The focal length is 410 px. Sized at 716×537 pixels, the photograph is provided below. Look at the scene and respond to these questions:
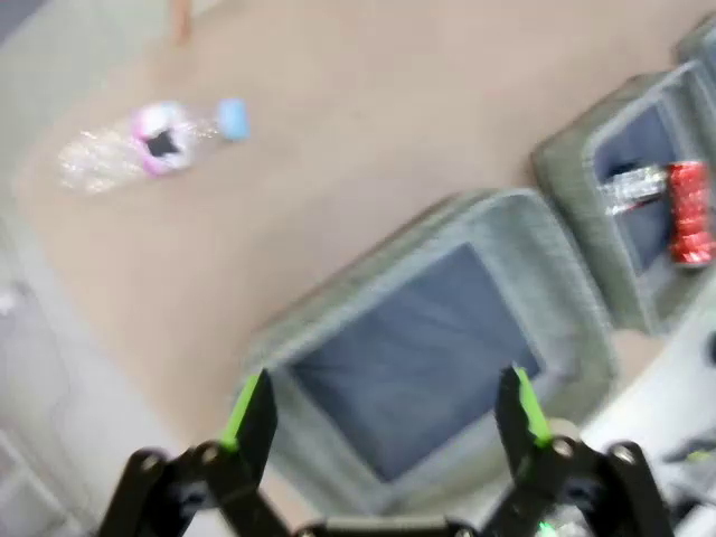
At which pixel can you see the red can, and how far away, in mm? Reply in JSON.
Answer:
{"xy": [689, 209], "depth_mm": 359}

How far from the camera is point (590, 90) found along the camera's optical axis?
0.376m

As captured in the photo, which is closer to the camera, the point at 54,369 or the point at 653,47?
the point at 653,47

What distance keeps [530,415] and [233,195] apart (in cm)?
29.7

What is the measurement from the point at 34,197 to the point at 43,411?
1.160 m

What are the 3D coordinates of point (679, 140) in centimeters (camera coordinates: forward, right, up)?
(39.1, 41.3, 17.5)

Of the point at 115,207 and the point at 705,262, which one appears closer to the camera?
the point at 115,207

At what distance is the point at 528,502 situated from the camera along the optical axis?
0.076 meters

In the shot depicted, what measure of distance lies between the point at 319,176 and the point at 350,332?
0.138 metres

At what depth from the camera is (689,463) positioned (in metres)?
0.596

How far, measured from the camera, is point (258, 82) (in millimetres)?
325

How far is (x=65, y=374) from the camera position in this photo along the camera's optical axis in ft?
3.303

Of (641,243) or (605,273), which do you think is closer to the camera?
(605,273)

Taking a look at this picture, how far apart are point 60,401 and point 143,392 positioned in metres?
1.064

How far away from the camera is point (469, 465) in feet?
1.211

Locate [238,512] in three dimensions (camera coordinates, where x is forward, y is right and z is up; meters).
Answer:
(0.077, -0.028, -0.053)

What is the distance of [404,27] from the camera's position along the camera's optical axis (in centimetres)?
34.0

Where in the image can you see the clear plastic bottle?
[152,141]

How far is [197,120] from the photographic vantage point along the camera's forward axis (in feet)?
1.050
